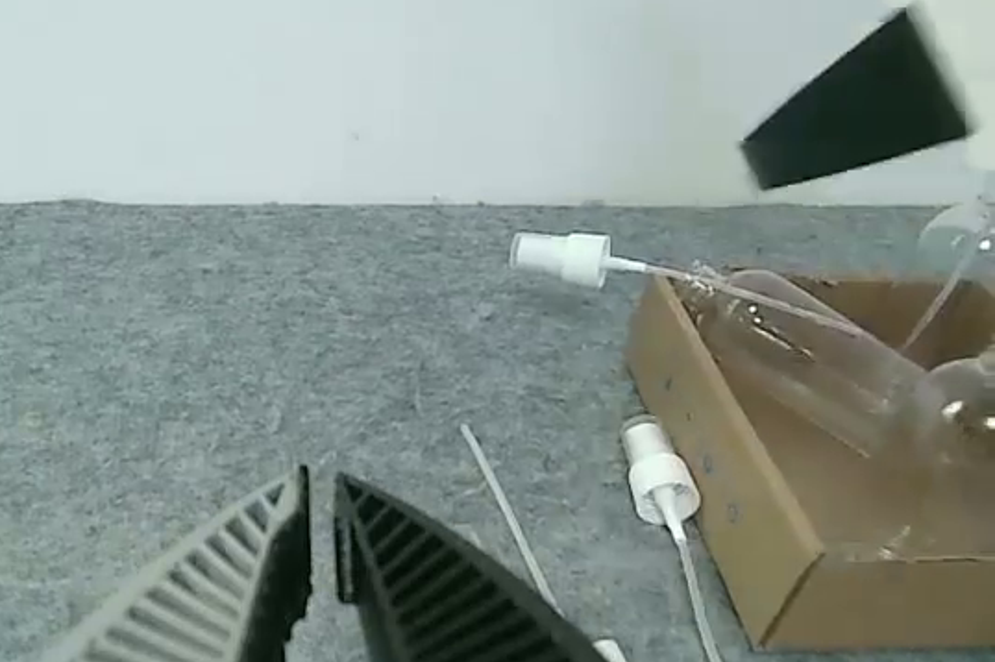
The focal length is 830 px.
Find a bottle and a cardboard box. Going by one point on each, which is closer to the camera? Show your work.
Bottle: at (833, 374), depth ≈ 40.1 cm
Cardboard box: at (836, 551), depth ≈ 25.1 cm
Depths: 25.1 < 40.1
Answer: cardboard box
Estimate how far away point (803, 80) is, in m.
0.49
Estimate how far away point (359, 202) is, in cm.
50.7
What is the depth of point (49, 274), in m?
0.42
